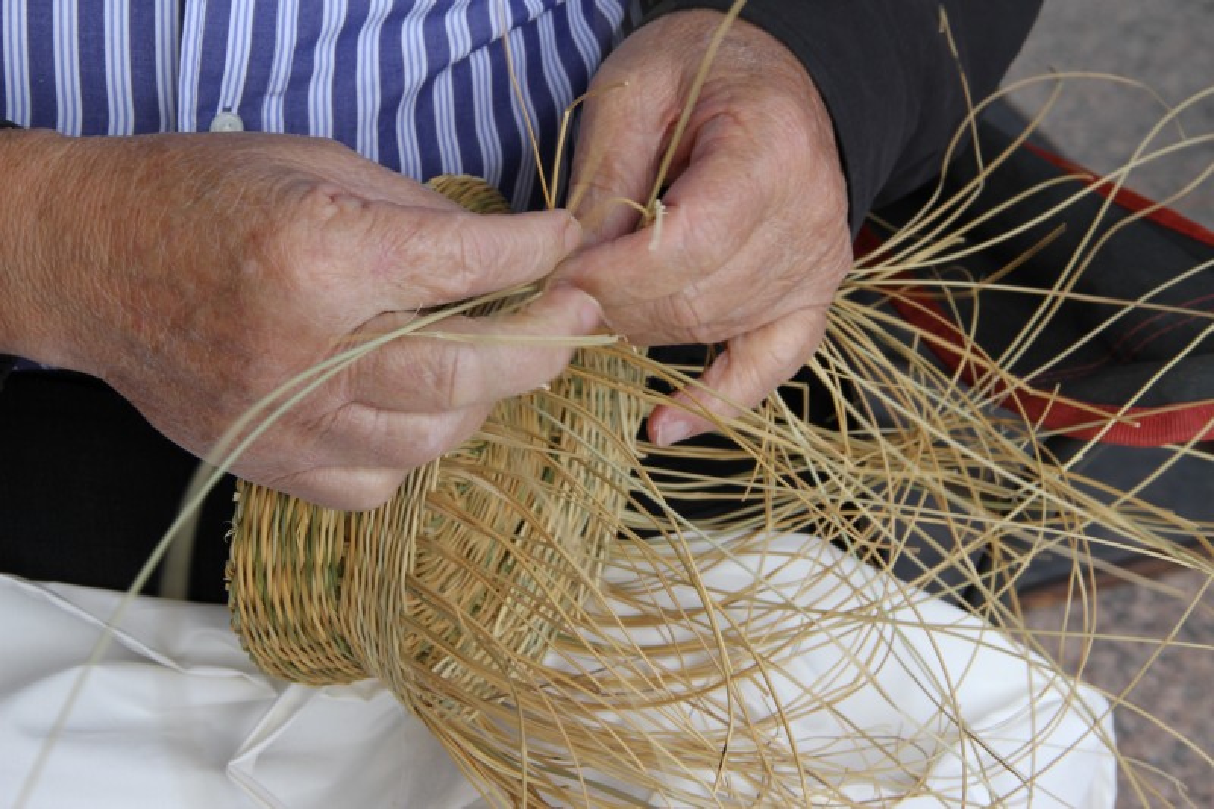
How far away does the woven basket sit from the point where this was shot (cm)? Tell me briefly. The camera is 42.8 cm from the woven basket.
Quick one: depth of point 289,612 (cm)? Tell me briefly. Estimated at 42.5 cm.
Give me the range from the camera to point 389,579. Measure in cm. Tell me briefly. Looks like 40.6 cm.
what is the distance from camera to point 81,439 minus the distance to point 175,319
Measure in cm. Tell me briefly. Point 81,439 sits 11.2 cm further back.
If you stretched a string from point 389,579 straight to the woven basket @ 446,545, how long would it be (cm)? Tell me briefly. 2.6 cm
